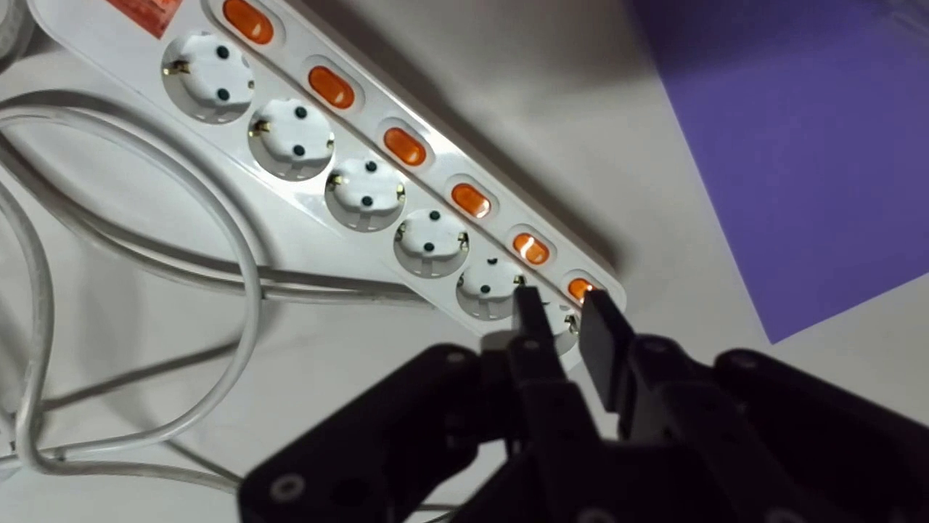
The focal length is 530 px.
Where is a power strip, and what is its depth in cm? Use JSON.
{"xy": [236, 64], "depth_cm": 24.7}
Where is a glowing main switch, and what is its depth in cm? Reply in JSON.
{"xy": [330, 86], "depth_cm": 23.9}
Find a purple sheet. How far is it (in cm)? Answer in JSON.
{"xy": [795, 75], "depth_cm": 28.2}
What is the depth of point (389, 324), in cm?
34.0
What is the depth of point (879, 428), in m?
0.099
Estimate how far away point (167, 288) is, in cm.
32.2
